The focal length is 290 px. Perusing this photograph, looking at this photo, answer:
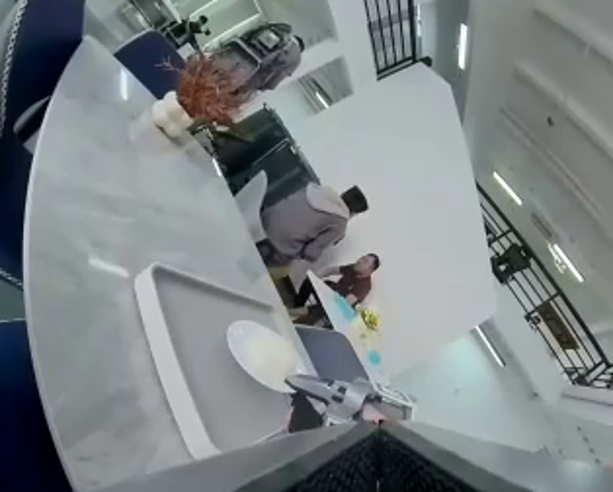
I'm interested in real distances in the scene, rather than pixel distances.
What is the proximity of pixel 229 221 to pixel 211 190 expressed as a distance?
113mm

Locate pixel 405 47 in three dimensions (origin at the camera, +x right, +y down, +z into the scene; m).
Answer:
(1.469, -3.314, 4.239)

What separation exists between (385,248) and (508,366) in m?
2.894

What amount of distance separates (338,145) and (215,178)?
3.213 m

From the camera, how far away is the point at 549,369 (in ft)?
10.448

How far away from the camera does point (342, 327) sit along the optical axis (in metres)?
1.543

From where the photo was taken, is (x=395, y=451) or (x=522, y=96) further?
(x=522, y=96)

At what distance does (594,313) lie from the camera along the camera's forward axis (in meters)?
3.831

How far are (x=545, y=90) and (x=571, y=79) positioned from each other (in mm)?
562

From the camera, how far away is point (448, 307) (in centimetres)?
290.0

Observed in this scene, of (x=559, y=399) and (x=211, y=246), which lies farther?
(x=559, y=399)

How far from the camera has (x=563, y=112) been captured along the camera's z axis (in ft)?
12.178

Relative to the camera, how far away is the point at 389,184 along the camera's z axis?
3.518m

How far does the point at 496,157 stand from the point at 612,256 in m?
3.262

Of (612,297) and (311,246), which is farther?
(612,297)

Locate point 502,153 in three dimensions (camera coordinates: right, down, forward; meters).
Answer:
(4.200, -2.166, 5.475)

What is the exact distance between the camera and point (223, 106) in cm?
74.0

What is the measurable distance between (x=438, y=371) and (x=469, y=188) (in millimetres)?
2787

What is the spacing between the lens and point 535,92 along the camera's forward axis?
4139 millimetres

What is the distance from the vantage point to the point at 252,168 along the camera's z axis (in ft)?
12.311

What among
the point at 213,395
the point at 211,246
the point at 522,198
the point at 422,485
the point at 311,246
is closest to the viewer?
the point at 422,485

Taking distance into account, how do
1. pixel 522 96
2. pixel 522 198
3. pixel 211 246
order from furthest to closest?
pixel 522 198 > pixel 522 96 > pixel 211 246

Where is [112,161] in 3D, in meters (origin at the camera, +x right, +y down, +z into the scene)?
(-0.338, -0.149, 0.483)
